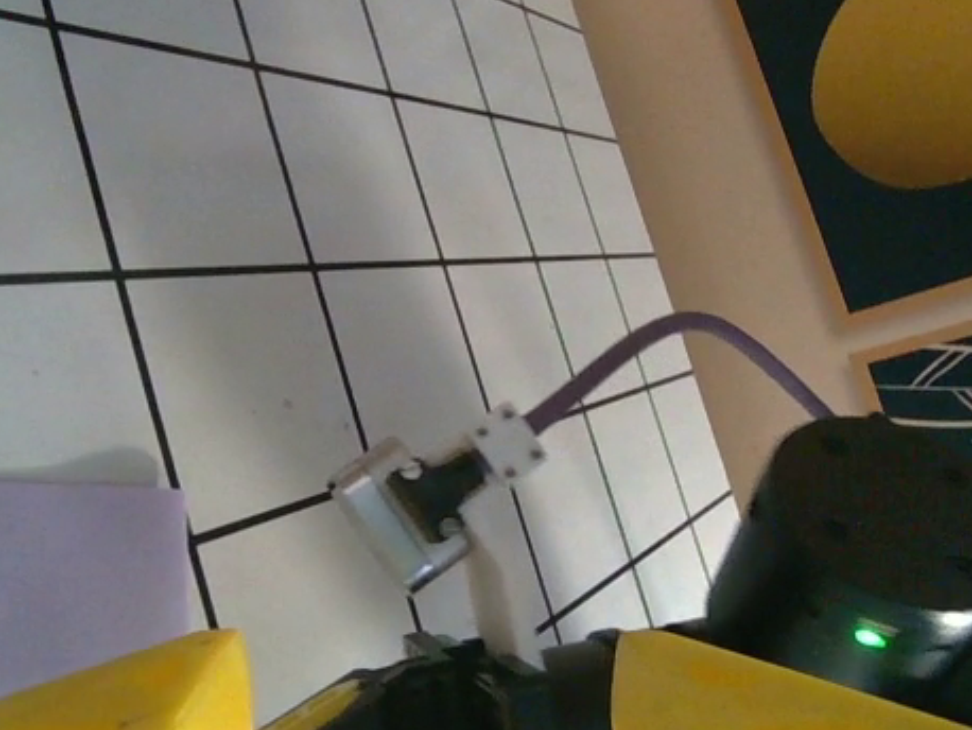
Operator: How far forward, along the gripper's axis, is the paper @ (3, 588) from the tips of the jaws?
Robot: 12.1cm
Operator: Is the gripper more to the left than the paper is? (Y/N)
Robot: N
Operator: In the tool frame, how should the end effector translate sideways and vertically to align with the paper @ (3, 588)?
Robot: 12.4cm left, 9.6cm down
